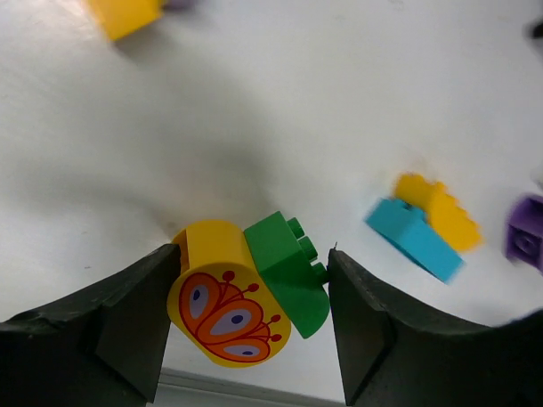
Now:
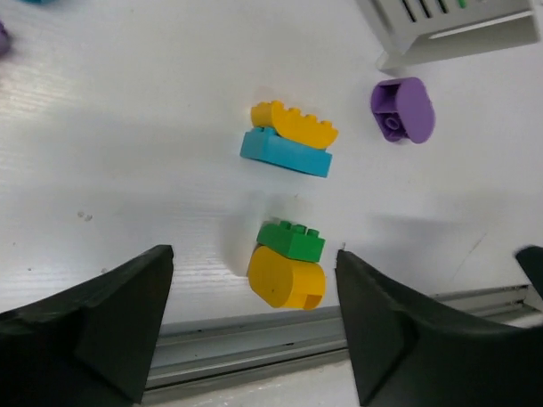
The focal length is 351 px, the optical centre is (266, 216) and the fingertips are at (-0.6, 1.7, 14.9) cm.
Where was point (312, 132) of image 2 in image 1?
[457, 229]
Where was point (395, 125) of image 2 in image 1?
[528, 248]
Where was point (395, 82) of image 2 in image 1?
out of view
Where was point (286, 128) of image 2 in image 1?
[437, 217]
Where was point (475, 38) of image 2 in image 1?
out of view
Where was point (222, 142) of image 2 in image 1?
[352, 200]
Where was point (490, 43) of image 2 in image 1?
out of view
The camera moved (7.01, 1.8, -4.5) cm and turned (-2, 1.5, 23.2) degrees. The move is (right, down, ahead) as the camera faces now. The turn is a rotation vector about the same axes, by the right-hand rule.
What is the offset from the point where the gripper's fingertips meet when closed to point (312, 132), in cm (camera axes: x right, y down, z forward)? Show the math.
Match in image 1: (457, 229)
Lens distortion: small
Corrected for the turn = (457, 229) rotated by (2, -1.5, -23.2) degrees = (433, 143)
Disparity in x = 433 - 312 = 121 px
Pixels from centre = 433 - 266 = 167 px
Depth = (focal length * move right - pixels from centre * move ahead) / disparity = (351 * 7.01 - 167 * (-4.5)) / 121 = (2460.51 - (-751.5)) / 121 = 3212.01 / 121 = 26.5 cm
Right of the camera = (x - centre x) * depth / focal length = (312 - 266) * 26.5 / 351 = 3.5 cm
Down from the camera = (y - centre y) * depth / focal length = (132 - 216) * 26.5 / 351 = -6.3 cm
From the fingertips = (right, down, depth) - fingertips = (3.5, -6.3, 26.5) - (-0.6, 1.7, 14.9) = (4.1, -8.0, 11.6) cm
Is that point where the fingertips would close? no
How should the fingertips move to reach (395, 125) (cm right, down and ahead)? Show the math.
Match in image 1: (528, 248)
Lens distortion: small
Corrected for the turn = (528, 248) rotated by (2, -1.5, -23.2) degrees = (504, 133)
Disparity in x = 504 - 395 = 109 px
Pixels from centre = 504 - 266 = 238 px
Depth = (focal length * move right - pixels from centre * move ahead) / disparity = (351 * 7.01 - 238 * (-4.5)) / 109 = (2460.51 - (-1071)) / 109 = 3531.51 / 109 = 32.4 cm
Right of the camera: about 12.1 cm
Down from the camera: about -8.5 cm
From the fingertips = (right, down, depth) - fingertips = (12.1, -8.5, 32.4) - (-0.6, 1.7, 14.9) = (12.7, -10.2, 17.5) cm
Is that point where the fingertips would close? no
